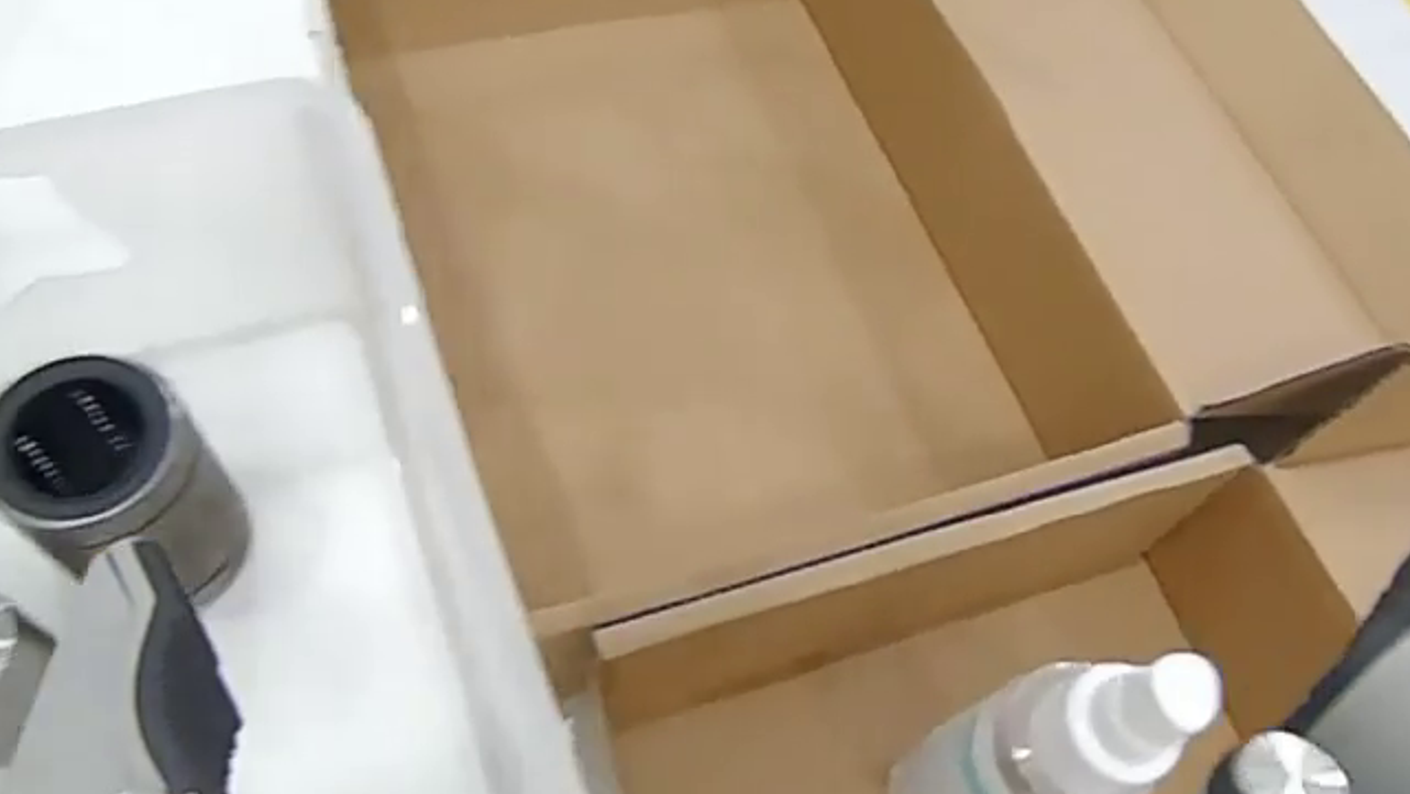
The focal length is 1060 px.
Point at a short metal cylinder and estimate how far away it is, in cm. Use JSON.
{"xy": [82, 454], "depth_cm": 28.3}
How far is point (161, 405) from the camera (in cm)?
26.7
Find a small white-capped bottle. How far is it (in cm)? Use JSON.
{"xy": [1061, 753], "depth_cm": 22.5}
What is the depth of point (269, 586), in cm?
32.2
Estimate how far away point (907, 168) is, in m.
0.42
